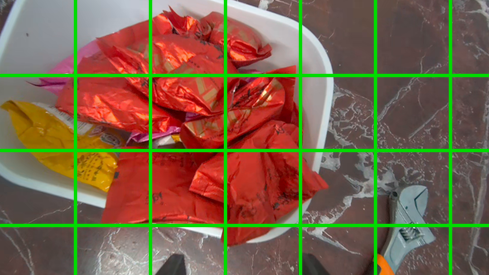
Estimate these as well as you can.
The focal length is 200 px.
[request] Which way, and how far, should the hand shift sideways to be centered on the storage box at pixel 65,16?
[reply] Just about 0.151 meters to the left.
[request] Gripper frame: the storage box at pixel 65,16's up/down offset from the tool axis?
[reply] Around 0.104 meters up, I think.
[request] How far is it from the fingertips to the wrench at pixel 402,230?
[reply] Something like 0.203 meters.
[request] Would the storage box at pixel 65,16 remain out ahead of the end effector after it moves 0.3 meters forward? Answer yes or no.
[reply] no
